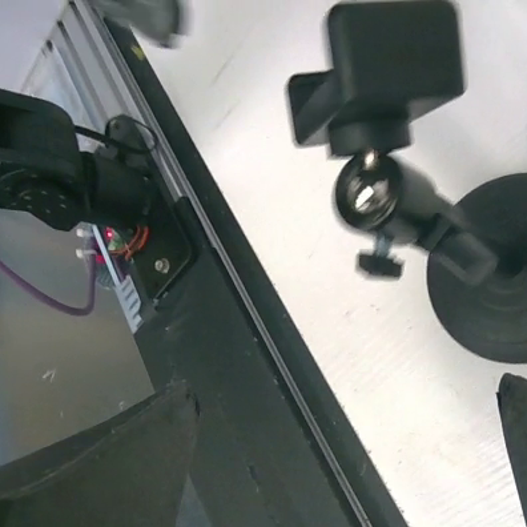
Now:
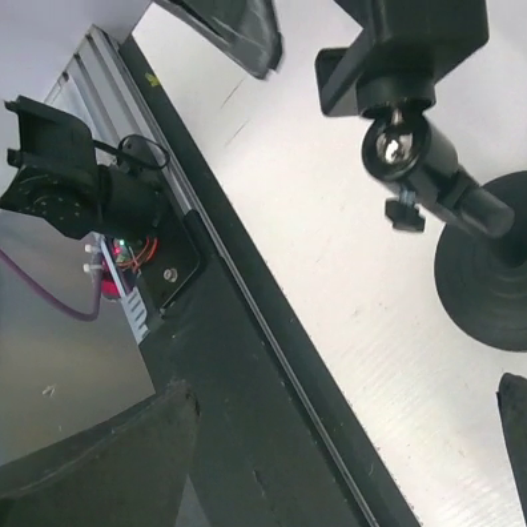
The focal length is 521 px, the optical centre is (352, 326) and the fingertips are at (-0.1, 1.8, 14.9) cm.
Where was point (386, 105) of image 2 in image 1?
[359, 150]
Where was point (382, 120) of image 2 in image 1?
[355, 163]
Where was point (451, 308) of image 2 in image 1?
[443, 316]
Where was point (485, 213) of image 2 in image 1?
[465, 262]
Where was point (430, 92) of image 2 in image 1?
[406, 134]
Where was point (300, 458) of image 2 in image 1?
[293, 456]
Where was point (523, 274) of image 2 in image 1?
[516, 286]
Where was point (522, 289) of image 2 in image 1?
[515, 302]
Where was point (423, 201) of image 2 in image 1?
[402, 244]
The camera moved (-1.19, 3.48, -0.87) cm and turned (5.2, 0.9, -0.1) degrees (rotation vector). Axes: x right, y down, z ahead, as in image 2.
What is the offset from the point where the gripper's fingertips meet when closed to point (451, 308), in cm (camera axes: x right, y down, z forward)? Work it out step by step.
Same point in image 1: (443, 316)
Lens distortion: small
Without the rotation = (443, 316) rotated by (-5.2, -0.9, 0.1) degrees = (435, 363)
Shift in y = 363 - 308 = 55 px
Pixels from centre = 363 - 326 = 37 px
Depth = (focal length * move down - pixels from centre * move ahead) / shift = (521 * 3.48 - 37 * (-0.87)) / 55 = (1813.08 - (-32.19)) / 55 = 1845.27 / 55 = 33.6 cm
Right of the camera = (x - centre x) * depth / focal length = (451 - 352) * 33.6 / 521 = 6.4 cm
Down from the camera = (y - centre y) * depth / focal length = (308 - 326) * 33.6 / 521 = -1.2 cm
From the fingertips = (right, down, depth) - fingertips = (6.4, -1.2, 33.6) - (-0.1, 1.8, 14.9) = (6.5, -3.0, 18.7) cm
Between the fingers? no
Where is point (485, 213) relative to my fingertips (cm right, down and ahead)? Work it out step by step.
Same point in image 1: (465, 262)
Lens distortion: small
Without the rotation = (465, 262) rotated by (-5.2, -0.9, 0.1) degrees = (456, 310)
Shift in y = 310 - 213 = 97 px
Pixels from centre = 310 - 326 = -16 px
Depth = (focal length * move down - pixels from centre * move ahead) / shift = (521 * 3.48 - (-16) * (-0.87)) / 97 = (1813.08 - 13.92) / 97 = 1799.16 / 97 = 18.5 cm
Right of the camera = (x - centre x) * depth / focal length = (485 - 352) * 18.5 / 521 = 4.7 cm
Down from the camera = (y - centre y) * depth / focal length = (213 - 326) * 18.5 / 521 = -4.0 cm
From the fingertips = (right, down, depth) - fingertips = (4.7, -4.0, 18.5) - (-0.1, 1.8, 14.9) = (4.8, -5.8, 3.6) cm
Between the fingers? no
